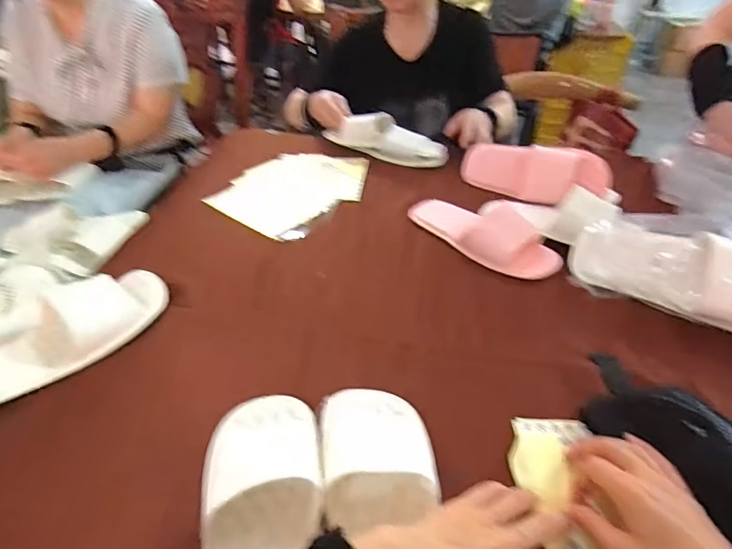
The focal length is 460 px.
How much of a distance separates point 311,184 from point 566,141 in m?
1.021

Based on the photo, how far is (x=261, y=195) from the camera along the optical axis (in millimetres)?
782

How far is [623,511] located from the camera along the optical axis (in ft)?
1.107

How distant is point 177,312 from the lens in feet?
1.840

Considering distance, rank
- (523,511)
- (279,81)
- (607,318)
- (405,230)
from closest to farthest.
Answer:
(523,511)
(607,318)
(405,230)
(279,81)

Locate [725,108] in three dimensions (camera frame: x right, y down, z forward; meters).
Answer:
(0.666, -0.308, 0.850)

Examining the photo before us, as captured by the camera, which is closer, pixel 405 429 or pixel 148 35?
pixel 405 429

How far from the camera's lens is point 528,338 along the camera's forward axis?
544mm

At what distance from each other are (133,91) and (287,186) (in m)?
0.575

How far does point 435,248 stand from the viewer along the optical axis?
69.5cm

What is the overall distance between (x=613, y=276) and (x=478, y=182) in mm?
309

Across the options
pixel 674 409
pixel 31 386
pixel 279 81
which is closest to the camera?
pixel 674 409

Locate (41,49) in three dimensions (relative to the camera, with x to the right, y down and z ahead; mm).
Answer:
(-758, -525, 1069)

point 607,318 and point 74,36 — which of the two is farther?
point 74,36

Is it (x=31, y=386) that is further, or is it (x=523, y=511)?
(x=31, y=386)

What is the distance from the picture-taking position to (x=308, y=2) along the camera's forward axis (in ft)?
8.011

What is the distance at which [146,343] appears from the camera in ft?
1.762

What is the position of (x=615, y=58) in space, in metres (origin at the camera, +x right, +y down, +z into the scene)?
(1.206, -1.045, 2.220)

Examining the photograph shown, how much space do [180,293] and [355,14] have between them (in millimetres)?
1046

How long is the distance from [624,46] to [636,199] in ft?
6.124

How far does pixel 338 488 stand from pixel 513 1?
2.334 metres

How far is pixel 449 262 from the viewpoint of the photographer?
67.1cm

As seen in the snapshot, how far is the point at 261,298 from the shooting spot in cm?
59.0
